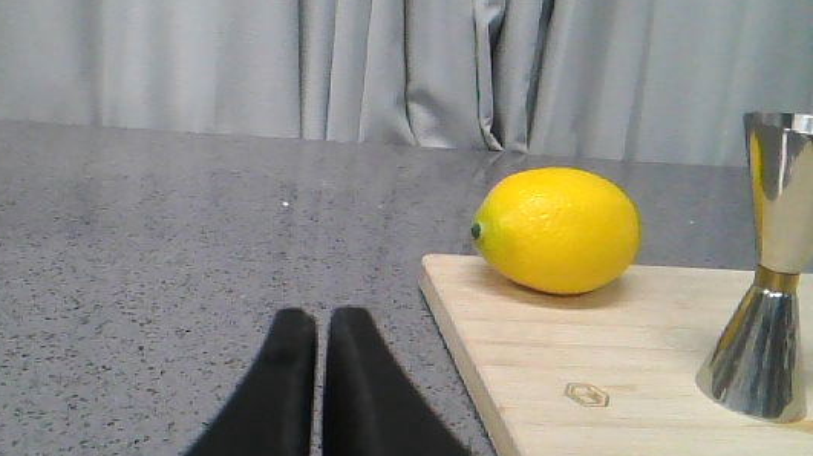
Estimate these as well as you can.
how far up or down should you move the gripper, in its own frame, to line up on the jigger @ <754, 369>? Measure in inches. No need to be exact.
5 down
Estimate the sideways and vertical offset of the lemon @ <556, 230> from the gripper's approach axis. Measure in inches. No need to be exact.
5 right, 4 down
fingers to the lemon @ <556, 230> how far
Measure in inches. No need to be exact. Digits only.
11
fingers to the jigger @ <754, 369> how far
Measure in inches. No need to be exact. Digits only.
10
